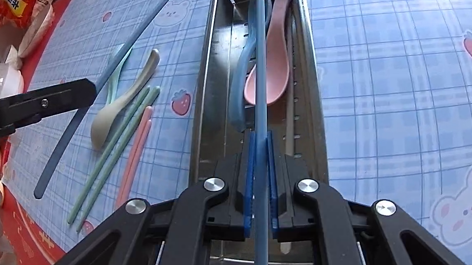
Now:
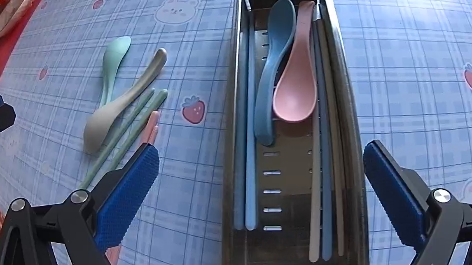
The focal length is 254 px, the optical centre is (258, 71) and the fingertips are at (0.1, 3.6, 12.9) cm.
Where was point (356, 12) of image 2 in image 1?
out of view
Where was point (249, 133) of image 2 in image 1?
[228, 121]
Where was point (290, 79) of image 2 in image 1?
[264, 64]
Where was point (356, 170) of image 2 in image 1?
[319, 151]
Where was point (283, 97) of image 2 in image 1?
[253, 82]
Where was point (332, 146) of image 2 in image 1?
[309, 129]
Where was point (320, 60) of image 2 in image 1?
[297, 43]
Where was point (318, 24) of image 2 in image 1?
[293, 7]
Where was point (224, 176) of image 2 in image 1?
[192, 159]
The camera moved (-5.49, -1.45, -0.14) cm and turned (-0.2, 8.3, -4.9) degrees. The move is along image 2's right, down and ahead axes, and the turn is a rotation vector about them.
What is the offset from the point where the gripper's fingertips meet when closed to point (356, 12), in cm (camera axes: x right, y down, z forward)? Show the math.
In image 1: out of view, so can't triangulate
Estimated depth ≈ 26.9 cm
Right of the camera ≈ 11.2 cm
Down from the camera ≈ -6.7 cm
Offset = (right, down, depth) - fingertips = (11.2, -6.7, 26.9) - (0.1, 3.6, 12.9) = (11.1, -10.3, 14.0) cm
If I closed now, would that point be between the fingertips? no
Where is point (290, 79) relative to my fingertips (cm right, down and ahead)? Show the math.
In image 1: (264, 64)
Lens distortion: small
Corrected for the turn = (264, 64) rotated by (0.2, -8.3, 4.9) degrees = (228, 62)
Parallax in x = 228 - 290 = -62 px
Pixels from centre = 228 - 258 = -30 px
Depth = (focal length × move right - pixels from centre × move ahead) / parallax = (254 × (-5.49) - (-30) × (-0.14)) / (-62) = (-1394.46 - 4.2) / (-62) = -1398.66 / (-62) = 22.6 cm
Right of the camera = (x - centre x) × depth / focal length = (290 - 258) × 22.6 / 254 = 2.8 cm
Down from the camera = (y - centre y) × depth / focal length = (79 - 71) × 22.6 / 254 = 0.7 cm
Offset = (right, down, depth) - fingertips = (2.8, 0.7, 22.6) - (0.1, 3.6, 12.9) = (2.7, -2.9, 9.7) cm
If I closed now, would that point be between the fingertips? no
